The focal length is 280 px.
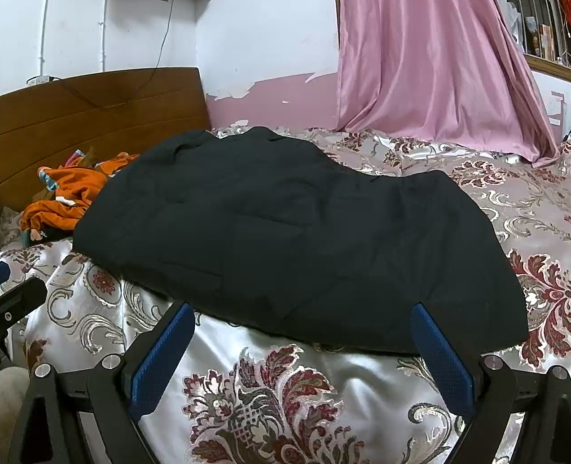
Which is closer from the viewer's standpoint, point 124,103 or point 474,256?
point 474,256

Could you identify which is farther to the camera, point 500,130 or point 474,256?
point 500,130

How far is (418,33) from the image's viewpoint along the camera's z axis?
0.904 m

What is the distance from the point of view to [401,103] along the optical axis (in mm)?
1106

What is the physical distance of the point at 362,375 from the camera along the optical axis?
0.205 meters

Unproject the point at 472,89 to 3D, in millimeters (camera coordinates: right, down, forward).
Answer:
(806, -618, 879)

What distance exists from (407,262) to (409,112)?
46.94 inches

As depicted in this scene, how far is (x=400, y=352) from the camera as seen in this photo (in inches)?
7.91

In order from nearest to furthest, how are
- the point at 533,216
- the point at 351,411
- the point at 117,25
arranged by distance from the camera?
the point at 351,411
the point at 533,216
the point at 117,25

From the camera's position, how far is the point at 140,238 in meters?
0.260

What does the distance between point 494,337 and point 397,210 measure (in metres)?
0.168

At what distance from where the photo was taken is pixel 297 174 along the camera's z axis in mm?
304

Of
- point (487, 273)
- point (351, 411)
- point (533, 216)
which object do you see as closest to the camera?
point (351, 411)

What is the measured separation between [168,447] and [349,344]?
0.180 metres

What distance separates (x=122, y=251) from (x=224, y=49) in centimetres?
158.4

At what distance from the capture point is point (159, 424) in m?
0.176

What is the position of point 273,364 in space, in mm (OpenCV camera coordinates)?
(-11, 113, 218)

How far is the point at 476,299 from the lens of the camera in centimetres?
19.4

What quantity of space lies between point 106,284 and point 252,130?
308 mm

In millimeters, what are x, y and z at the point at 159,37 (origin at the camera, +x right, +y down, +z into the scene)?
(-718, -1067, 1130)

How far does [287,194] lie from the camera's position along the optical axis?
0.275 m

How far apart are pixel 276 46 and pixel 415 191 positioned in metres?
1.373

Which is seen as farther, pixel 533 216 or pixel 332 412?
pixel 533 216
